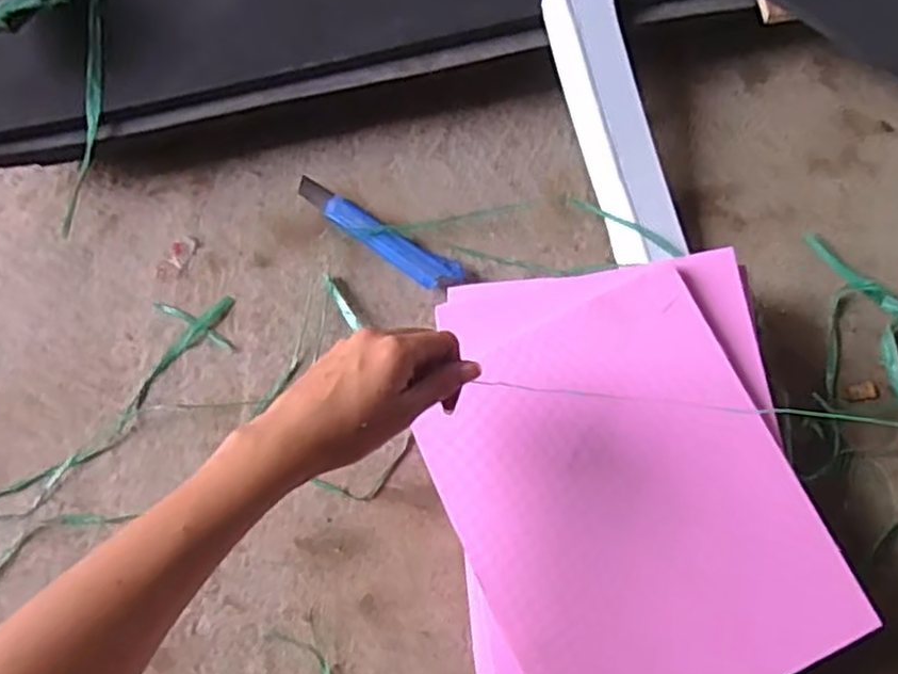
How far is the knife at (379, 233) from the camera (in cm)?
63.2
